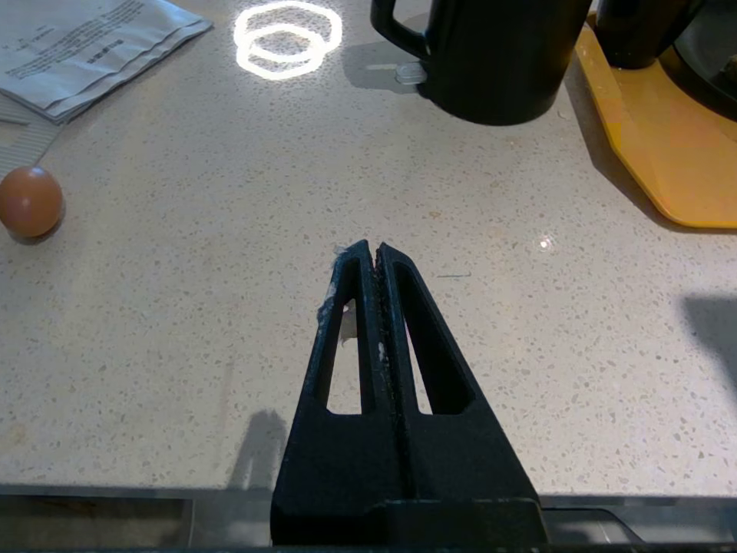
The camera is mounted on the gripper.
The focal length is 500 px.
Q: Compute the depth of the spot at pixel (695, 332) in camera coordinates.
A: 14.4 inches
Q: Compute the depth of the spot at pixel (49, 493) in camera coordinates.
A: 10.8 inches
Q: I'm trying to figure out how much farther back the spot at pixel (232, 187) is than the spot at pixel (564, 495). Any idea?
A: 4.3 inches
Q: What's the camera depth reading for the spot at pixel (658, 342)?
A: 14.1 inches
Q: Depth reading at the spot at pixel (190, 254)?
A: 14.5 inches
